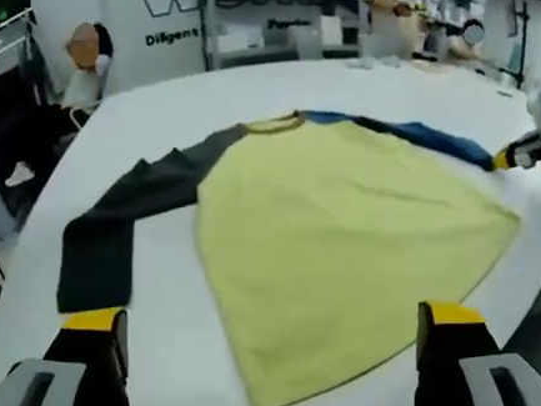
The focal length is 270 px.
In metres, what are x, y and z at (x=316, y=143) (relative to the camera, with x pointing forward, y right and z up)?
(0.411, 0.074, 0.095)

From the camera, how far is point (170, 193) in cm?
32.4

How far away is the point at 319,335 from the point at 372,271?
7.9 centimetres

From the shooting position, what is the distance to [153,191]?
325 millimetres

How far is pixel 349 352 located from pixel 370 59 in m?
1.138

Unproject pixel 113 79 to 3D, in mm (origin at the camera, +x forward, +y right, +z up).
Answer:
(2059, -1549, 1185)

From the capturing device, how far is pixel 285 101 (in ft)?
1.975

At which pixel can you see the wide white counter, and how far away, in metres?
(365, 94), 0.651 metres

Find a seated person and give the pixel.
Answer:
(85, 61)

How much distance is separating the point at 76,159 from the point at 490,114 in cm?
111.9

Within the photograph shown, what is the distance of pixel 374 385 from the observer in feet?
0.470

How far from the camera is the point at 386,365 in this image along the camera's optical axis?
15.4 centimetres

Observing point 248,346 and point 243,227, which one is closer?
point 248,346

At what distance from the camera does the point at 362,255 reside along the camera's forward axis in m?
0.236

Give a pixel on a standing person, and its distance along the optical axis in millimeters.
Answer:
(390, 0), 1153 millimeters

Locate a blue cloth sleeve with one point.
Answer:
[426, 138]

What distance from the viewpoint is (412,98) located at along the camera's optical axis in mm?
643

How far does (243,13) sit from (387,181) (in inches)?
106.88

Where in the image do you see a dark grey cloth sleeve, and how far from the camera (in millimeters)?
[121, 225], 278 millimeters

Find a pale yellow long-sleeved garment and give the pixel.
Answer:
(341, 225)

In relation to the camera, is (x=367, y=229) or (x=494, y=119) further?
(x=494, y=119)

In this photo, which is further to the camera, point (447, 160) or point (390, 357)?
point (447, 160)

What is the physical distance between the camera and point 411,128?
42.1 centimetres
